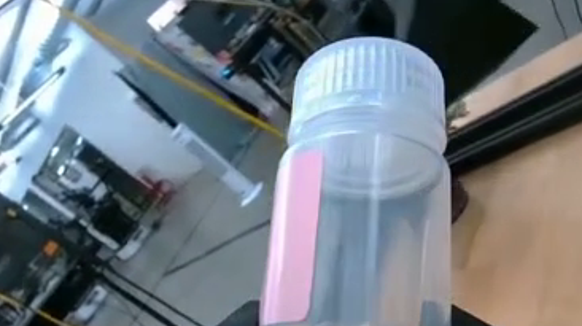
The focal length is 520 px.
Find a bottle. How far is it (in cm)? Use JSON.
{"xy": [356, 291], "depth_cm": 8.0}
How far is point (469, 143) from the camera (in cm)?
61.3
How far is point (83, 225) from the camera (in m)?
3.85
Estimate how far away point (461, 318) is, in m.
0.09
